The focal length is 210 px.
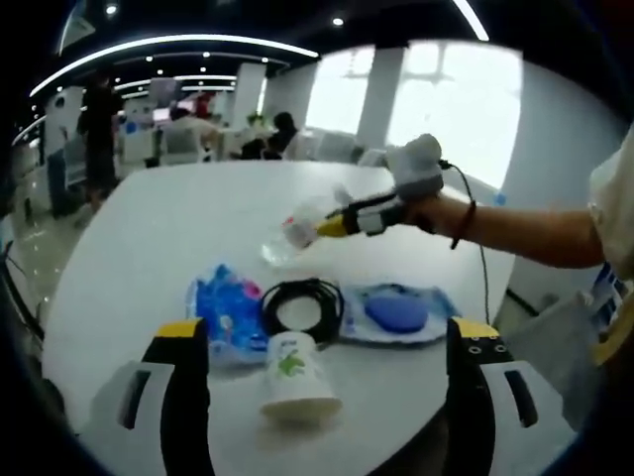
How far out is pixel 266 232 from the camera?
44.3 centimetres

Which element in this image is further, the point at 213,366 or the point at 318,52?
the point at 318,52

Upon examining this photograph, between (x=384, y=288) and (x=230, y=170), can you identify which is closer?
(x=384, y=288)

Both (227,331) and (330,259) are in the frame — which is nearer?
(227,331)

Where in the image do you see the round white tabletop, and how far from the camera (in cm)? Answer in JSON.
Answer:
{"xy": [149, 228], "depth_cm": 35.4}

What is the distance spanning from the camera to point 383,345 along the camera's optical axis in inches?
9.69

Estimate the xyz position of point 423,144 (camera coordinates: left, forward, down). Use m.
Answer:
(-0.115, 0.212, -0.102)

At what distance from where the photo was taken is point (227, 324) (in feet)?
0.68

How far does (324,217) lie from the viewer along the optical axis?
30.0cm

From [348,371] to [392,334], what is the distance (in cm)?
8.5

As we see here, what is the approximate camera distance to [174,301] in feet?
0.76

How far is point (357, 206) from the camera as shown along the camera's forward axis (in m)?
0.31

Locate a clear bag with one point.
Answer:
(396, 312)

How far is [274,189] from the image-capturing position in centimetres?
68.2

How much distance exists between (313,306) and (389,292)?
5.39 inches

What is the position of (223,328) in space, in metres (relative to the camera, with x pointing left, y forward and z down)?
(0.115, 0.199, 0.109)

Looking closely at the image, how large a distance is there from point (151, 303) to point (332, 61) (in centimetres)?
461.2

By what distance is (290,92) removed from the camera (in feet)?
14.45
